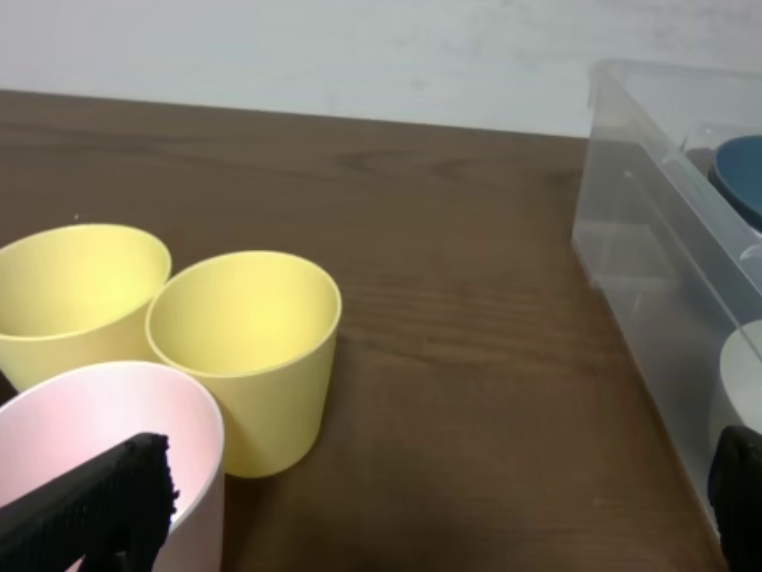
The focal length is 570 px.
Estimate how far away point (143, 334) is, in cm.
23.1
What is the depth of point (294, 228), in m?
0.43
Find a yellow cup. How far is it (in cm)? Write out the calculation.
Position in the image: (246, 312)
Edge pixels: (210, 259), (315, 435)
Size in the image = √((315 - 210)² + (435 - 259)²) = 205 px
True size ≈ 9.5 cm
Distance from the camera = focal length × true size / size in the image = 570 × 9.5 / 205 = 26.4 cm
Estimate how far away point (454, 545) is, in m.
0.25
